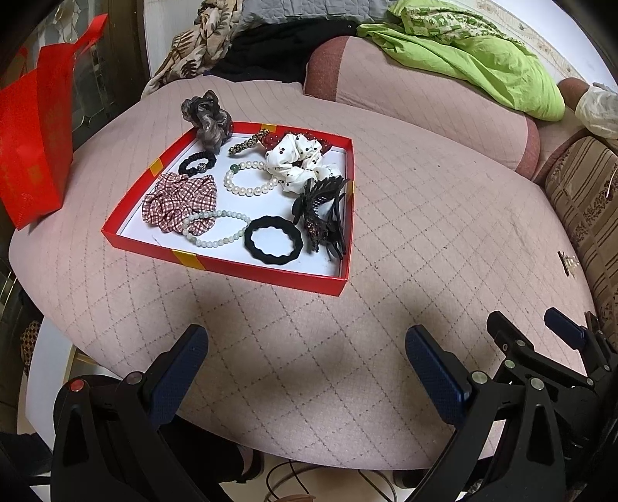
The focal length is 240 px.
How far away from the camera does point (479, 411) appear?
0.046 metres

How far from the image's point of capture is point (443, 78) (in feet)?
1.429

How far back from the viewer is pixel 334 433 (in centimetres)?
15.0

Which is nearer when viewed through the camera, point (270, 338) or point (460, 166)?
point (270, 338)

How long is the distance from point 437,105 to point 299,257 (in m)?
0.616

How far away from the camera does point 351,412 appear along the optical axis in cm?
15.9

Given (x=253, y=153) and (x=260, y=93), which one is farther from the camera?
(x=260, y=93)

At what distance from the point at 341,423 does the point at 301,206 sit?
7.93 inches

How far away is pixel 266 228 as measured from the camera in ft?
0.793

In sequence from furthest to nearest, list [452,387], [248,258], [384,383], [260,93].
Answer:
[260,93]
[248,258]
[384,383]
[452,387]

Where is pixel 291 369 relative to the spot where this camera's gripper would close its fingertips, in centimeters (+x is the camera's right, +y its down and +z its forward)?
(-1.3, 5.3, 4.4)

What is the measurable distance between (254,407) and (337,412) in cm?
6.5

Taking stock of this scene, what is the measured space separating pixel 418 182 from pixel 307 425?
0.369 m

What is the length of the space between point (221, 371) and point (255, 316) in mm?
55

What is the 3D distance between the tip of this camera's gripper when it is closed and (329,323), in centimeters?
7.3

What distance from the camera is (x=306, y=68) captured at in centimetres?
54.7

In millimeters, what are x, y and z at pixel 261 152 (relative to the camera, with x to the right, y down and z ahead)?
(-69, -158, 325)

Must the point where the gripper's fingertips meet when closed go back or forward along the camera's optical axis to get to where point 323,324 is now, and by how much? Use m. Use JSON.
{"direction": "forward", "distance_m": 0.066}

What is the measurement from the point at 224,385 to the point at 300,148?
25.7cm

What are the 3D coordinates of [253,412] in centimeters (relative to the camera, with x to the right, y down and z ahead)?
(-4.2, 12.1, 15.4)

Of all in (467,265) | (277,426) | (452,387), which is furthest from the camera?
(467,265)

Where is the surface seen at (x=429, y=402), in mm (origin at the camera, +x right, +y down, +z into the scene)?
(108, 128, 163)

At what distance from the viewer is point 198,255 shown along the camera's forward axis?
0.190 metres

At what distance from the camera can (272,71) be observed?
562 millimetres

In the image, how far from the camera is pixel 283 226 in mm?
240

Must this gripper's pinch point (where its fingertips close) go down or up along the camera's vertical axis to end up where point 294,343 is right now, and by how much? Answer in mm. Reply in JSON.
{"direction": "down", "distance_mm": 35}

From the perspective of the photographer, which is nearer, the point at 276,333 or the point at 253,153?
the point at 276,333
